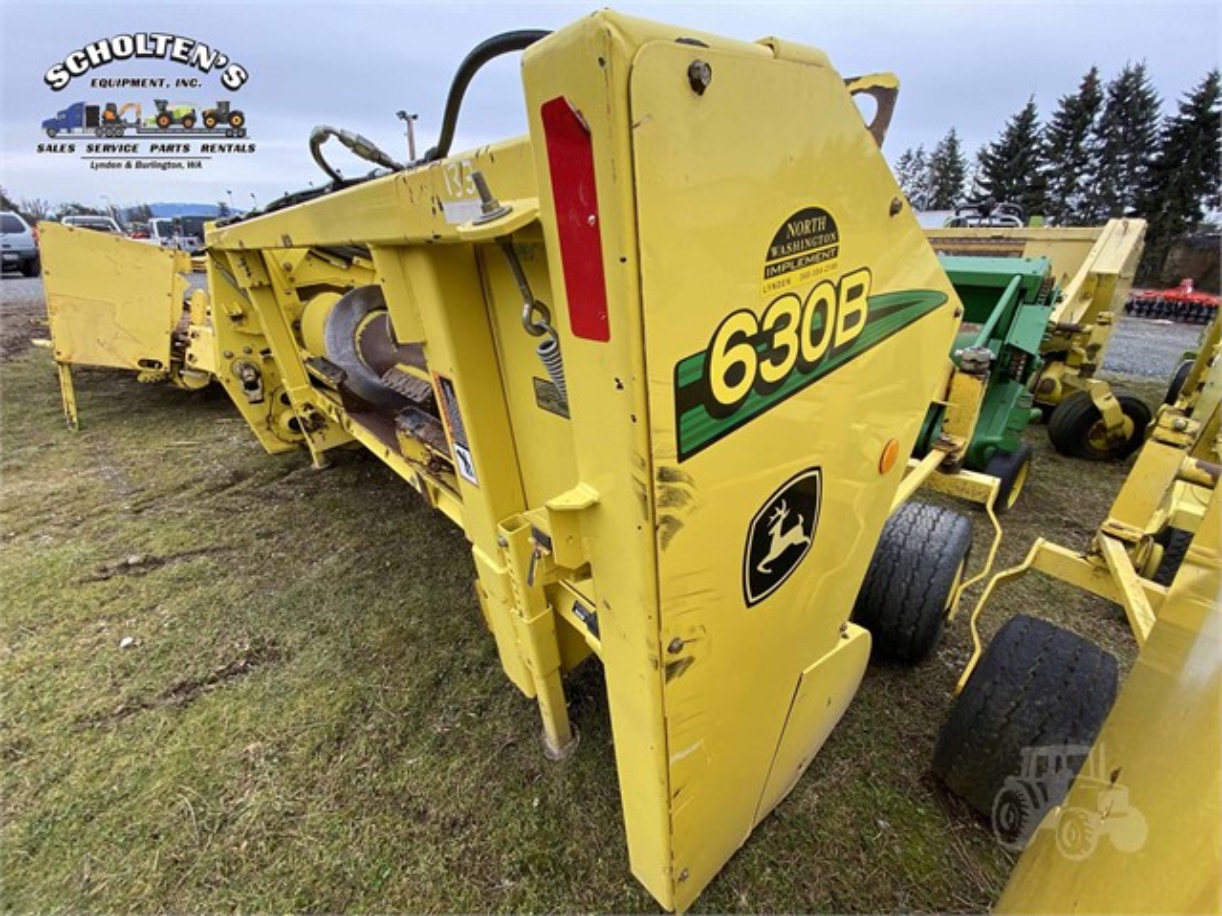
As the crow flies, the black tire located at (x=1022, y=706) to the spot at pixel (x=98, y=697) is 2.27 meters.
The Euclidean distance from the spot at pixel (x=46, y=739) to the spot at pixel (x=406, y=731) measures 0.92 meters.
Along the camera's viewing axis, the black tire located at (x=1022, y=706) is 1.26 meters out.
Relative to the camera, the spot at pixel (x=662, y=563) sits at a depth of 0.82 meters.
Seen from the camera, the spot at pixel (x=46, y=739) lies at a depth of 1.70 meters.
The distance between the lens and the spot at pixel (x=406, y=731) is 1.69 meters.
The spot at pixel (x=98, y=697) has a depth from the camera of 1.82 meters.
